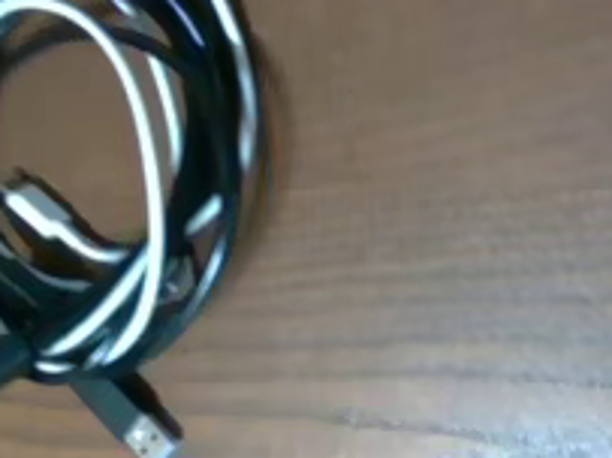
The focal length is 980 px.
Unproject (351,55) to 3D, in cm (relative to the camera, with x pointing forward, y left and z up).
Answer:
(24.4, -1.0, 4.1)

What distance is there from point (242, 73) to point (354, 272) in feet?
0.19

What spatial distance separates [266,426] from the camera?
263 mm

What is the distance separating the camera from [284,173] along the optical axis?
0.836ft

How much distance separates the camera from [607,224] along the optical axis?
8.70 inches

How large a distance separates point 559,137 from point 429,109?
0.101ft

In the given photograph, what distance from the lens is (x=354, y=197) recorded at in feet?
0.81

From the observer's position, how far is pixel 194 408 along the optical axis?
0.27m

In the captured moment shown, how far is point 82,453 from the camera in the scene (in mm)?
292

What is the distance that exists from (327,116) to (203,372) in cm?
7.9

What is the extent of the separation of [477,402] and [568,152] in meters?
0.06

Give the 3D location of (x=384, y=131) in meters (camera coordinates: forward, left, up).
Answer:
(0.242, -0.018, 0.023)

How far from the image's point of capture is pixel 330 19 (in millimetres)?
246

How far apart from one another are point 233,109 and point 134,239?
0.05 m

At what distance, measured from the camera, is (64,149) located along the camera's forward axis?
28.5cm

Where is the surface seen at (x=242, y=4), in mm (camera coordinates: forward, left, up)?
(256, 17, 56)

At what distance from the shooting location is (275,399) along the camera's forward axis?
10.29 inches
